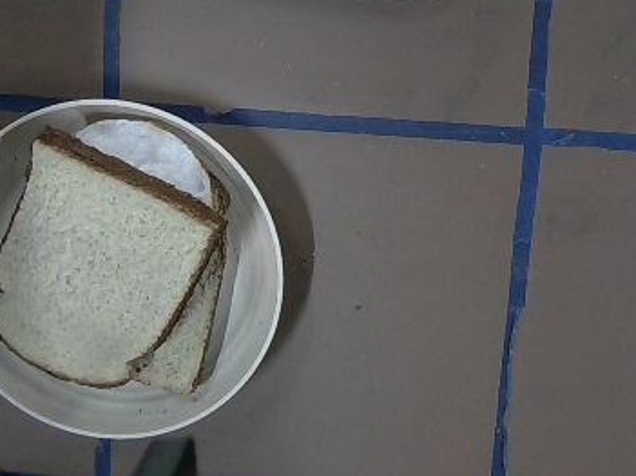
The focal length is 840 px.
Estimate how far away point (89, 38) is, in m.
0.487
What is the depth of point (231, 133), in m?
0.492
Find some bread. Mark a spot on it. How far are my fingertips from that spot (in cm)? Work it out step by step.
Where the fingertips would meet: pixel (447, 451), depth: about 16.0 cm
Bread: pixel (106, 248), depth: about 45.9 cm
Forward = object depth - fingertip depth = 45.9 - 16.0 = 29.9 cm
Right of the fingertips: about -16.4 cm
Down from the fingertips: about -0.3 cm
Straight-line distance = sqrt(forward^2 + right^2 + down^2) = sqrt(29.9^2 + (-16.4)^2 + (-0.3)^2) = 34.1 cm
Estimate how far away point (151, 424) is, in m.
0.498
